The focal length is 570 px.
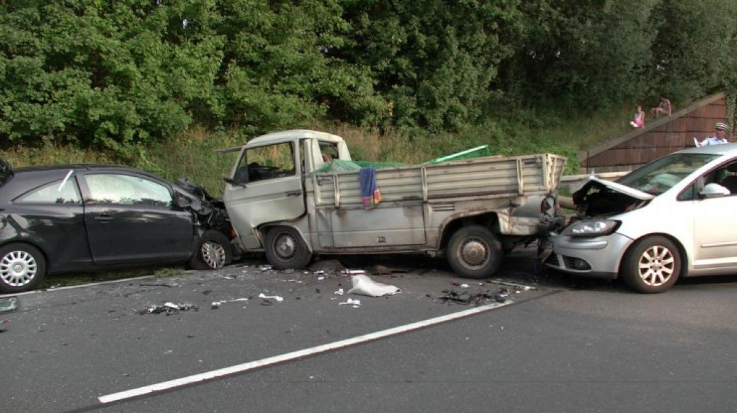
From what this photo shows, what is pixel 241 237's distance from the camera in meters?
8.69

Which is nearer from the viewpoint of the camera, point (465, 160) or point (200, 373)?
point (200, 373)

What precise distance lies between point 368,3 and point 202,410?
15241 mm

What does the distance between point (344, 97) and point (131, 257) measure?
962 cm

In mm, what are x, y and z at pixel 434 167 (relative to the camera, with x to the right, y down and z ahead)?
(871, -510, 7461)

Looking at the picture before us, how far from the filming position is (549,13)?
19.2 meters

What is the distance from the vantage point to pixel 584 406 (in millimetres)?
3697

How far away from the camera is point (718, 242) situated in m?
6.30

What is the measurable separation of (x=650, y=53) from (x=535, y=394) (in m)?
20.1

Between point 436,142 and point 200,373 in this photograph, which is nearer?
point 200,373

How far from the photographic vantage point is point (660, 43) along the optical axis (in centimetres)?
2189

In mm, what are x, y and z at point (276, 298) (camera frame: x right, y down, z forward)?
(-1097, 1094, 6719)

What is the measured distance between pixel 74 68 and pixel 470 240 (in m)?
9.18

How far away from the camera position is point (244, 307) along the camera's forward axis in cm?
637

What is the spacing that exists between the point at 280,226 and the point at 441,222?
8.04ft

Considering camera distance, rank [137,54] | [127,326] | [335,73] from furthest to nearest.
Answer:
[335,73] > [137,54] > [127,326]

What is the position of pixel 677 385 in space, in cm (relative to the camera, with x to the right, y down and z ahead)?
(216, 126, 396)

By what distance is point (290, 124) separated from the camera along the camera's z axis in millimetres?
14797

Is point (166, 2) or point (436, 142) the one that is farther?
point (436, 142)

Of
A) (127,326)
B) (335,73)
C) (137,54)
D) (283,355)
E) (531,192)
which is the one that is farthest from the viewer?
(335,73)

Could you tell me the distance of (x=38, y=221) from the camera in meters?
7.18

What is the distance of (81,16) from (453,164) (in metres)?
9.45

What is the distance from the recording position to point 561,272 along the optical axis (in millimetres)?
7113
